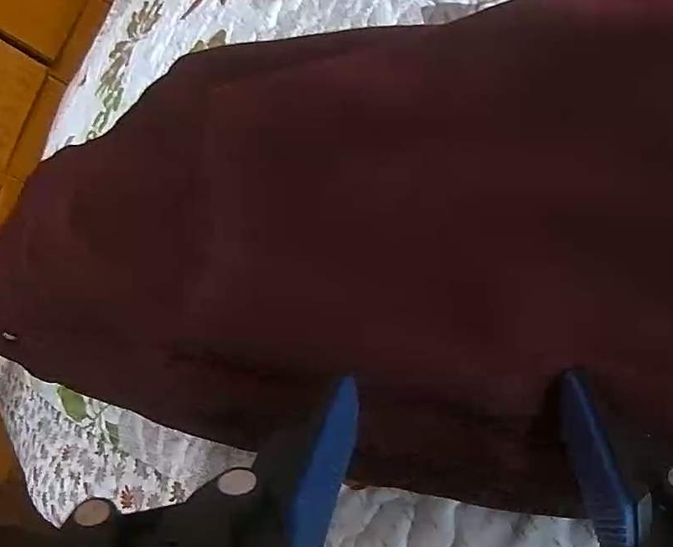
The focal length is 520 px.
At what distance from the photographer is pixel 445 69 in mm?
150

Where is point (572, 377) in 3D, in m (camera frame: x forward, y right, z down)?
(0.102, 0.050, 0.023)

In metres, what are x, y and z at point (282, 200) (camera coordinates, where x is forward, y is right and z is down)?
(0.183, -0.020, -0.026)

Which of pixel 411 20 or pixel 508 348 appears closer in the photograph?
pixel 508 348

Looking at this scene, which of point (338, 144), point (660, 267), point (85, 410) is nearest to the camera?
point (660, 267)

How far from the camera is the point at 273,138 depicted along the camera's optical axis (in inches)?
7.65

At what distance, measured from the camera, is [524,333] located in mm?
120

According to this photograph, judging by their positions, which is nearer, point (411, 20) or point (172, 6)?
point (411, 20)

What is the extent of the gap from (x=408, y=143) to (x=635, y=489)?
11.8 cm

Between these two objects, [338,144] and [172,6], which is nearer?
[338,144]

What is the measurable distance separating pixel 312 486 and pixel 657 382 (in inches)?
3.06

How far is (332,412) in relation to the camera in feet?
0.345

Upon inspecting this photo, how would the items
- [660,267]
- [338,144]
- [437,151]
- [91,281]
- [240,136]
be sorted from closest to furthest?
[660,267], [437,151], [338,144], [240,136], [91,281]

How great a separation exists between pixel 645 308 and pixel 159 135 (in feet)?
0.771

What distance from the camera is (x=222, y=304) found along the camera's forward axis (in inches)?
7.38

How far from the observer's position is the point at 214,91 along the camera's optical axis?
23.6 centimetres

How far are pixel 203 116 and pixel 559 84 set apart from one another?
0.168 meters

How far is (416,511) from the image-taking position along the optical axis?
0.509 ft

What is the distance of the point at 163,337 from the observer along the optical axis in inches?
8.10

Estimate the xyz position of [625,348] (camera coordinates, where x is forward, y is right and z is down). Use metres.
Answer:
(0.104, 0.065, 0.018)

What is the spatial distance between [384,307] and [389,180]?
3.9 cm

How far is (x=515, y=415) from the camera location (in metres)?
0.116

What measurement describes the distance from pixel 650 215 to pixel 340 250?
0.302 feet
